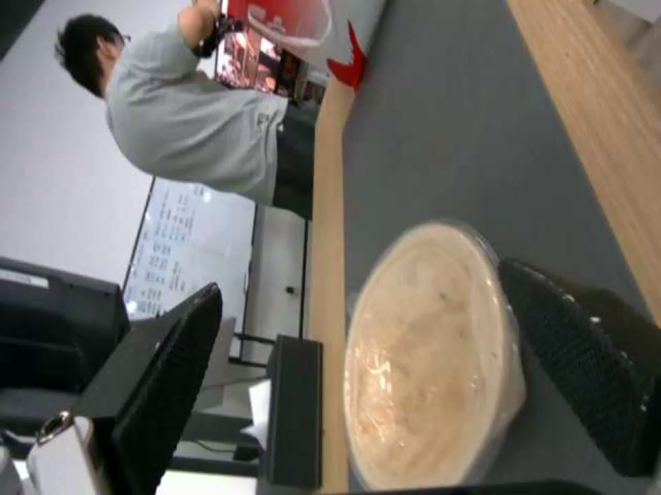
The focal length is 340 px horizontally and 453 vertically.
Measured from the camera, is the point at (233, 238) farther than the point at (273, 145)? Yep.
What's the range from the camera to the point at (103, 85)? About 1.27 meters.
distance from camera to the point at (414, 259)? About 0.29 meters.
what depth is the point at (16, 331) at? About 0.68 meters.
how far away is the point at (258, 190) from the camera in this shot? About 1.50 meters.
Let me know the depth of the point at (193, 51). About 1.22 meters.
